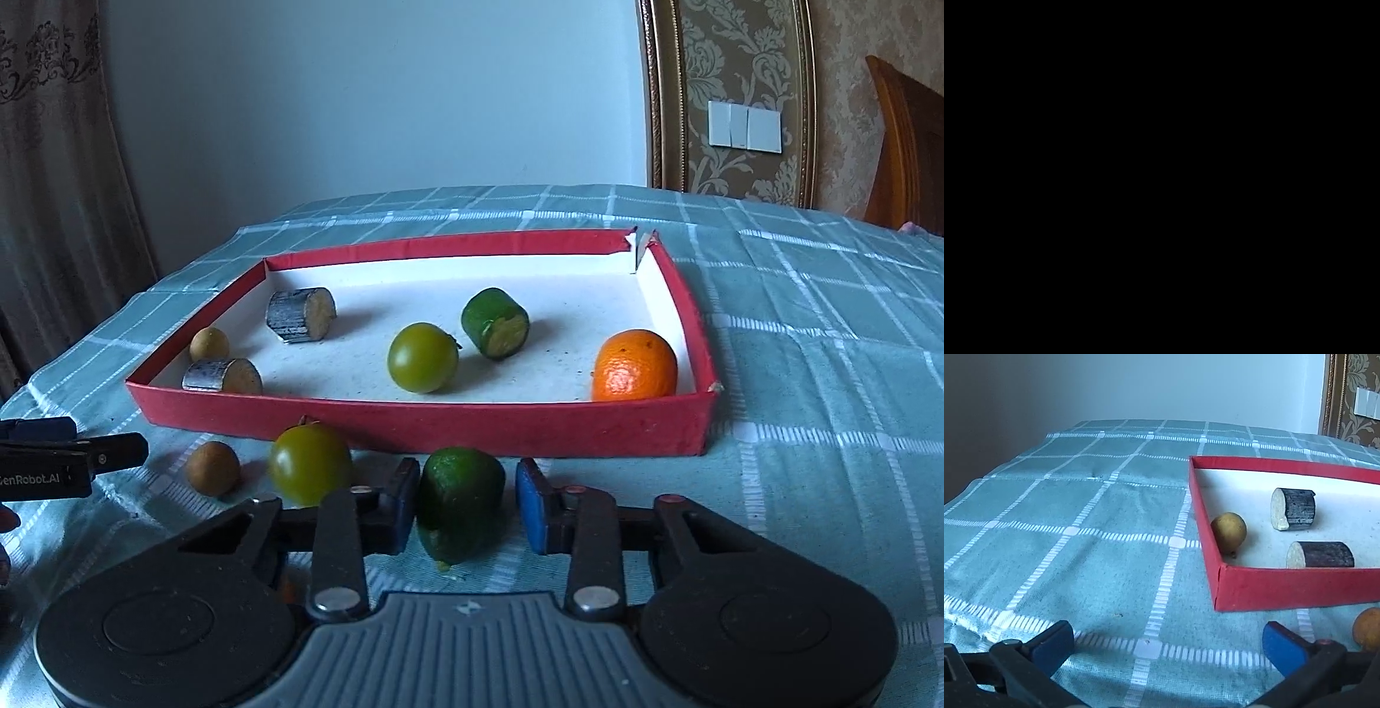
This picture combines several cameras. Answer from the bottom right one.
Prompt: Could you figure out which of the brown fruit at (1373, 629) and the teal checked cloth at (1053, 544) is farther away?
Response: teal checked cloth

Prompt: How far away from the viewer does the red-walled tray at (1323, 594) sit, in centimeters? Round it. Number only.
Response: 16

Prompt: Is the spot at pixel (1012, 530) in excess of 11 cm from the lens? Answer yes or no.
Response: Yes.

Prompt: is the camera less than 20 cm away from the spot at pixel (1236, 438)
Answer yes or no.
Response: No.

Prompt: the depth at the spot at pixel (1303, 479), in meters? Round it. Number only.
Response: 0.31

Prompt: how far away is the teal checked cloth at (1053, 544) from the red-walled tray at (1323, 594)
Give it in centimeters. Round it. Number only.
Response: 19

